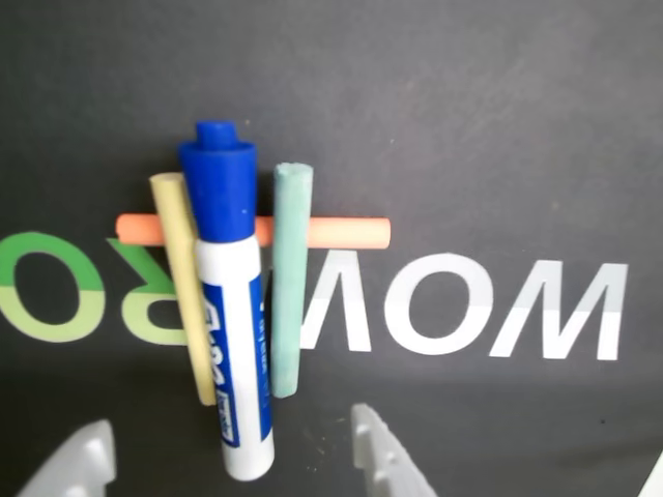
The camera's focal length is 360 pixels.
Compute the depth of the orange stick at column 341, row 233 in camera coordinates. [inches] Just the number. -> 4.3
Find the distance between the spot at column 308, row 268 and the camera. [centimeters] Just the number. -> 12.0
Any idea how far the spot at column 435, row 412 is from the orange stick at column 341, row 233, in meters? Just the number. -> 0.087
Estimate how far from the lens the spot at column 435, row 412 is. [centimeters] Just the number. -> 14.3
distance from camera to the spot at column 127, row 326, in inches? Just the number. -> 4.9
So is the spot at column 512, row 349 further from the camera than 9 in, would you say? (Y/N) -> N
